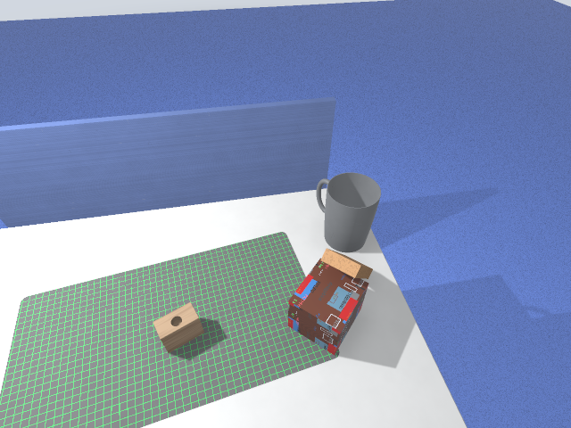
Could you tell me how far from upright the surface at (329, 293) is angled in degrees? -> 90°.
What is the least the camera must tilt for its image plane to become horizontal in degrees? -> 44°.
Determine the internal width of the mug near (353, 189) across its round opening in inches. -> 4 inches.
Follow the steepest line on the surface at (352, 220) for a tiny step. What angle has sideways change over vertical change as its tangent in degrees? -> 1°.
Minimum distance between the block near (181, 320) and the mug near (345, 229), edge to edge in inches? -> 11 inches.
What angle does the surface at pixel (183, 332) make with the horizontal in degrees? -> 89°.
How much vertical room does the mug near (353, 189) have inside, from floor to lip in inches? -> 5 inches.
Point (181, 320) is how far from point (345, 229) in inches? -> 13 inches.
